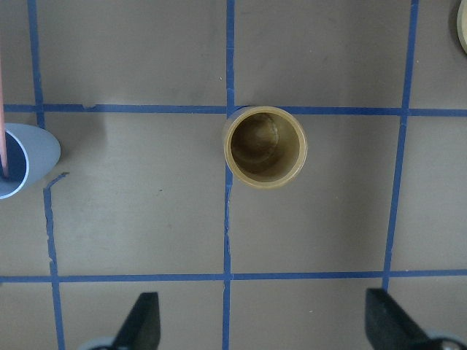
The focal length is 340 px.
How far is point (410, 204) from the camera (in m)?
0.490
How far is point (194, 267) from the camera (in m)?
0.490
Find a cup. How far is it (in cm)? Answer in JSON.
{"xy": [265, 140], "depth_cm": 44.5}
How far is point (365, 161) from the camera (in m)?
0.472
